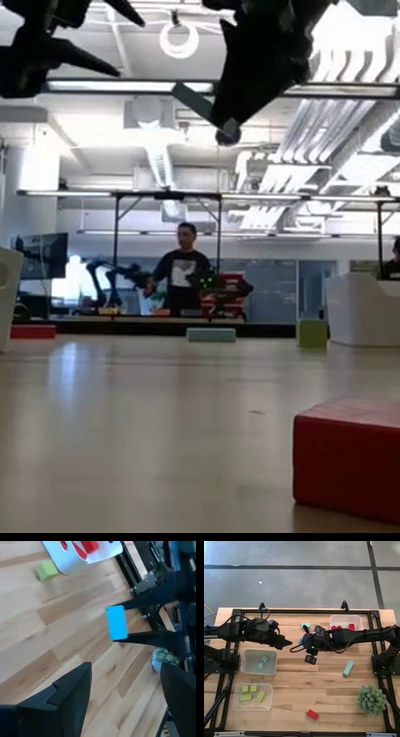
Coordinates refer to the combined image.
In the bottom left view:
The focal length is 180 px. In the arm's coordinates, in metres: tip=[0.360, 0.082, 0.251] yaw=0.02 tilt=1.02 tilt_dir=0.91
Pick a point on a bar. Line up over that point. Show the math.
Bar: at (117, 622)
Spot straight below the gripper: (2, 695)
Error right in the picture ~ 0.018 m
Error up in the picture ~ 0.051 m
Picture right, in the arm's axes = (cos(yaw), sin(yaw)) = (cos(0.02), sin(0.02)) = (1.000, 0.020)
Picture up, in the arm's axes = (-sin(yaw), cos(yaw)) = (-0.020, 1.000)
Move = error right * picture right + error up * picture up = 0.018 * (1.000, 0.020) + 0.051 * (-0.020, 1.000) = (0.017, 0.051) m
New position = tip + move = (0.360, 0.082) + (0.017, 0.051) = (0.377, 0.133) m
Length of the move = sqrt(0.017**2 + 0.051**2) = 0.054 m
Lined up before moving (within 0.02 m)? 0.054 >= 0.02, so no
